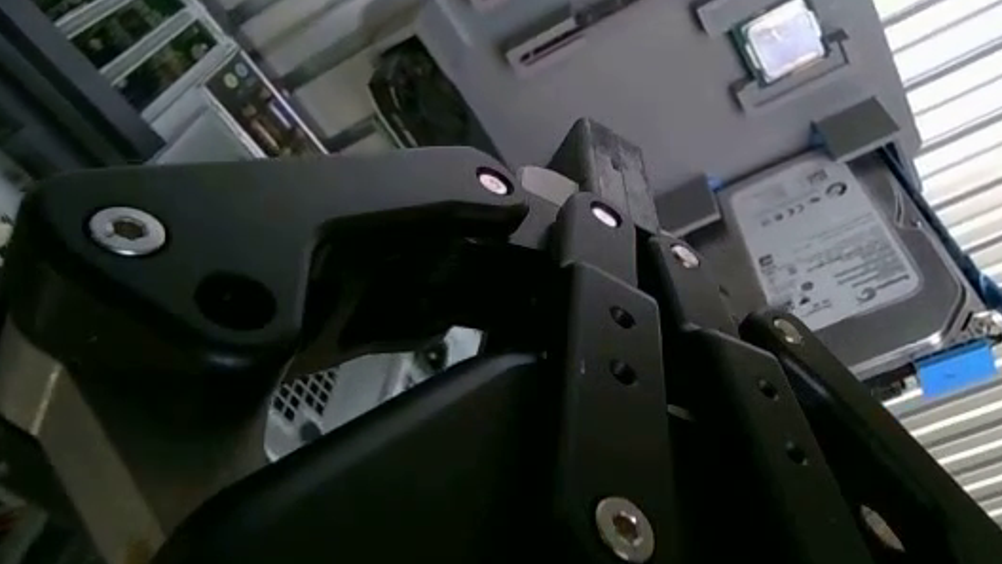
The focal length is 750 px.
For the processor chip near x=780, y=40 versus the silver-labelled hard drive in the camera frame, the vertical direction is up.
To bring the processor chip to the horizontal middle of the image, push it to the left.
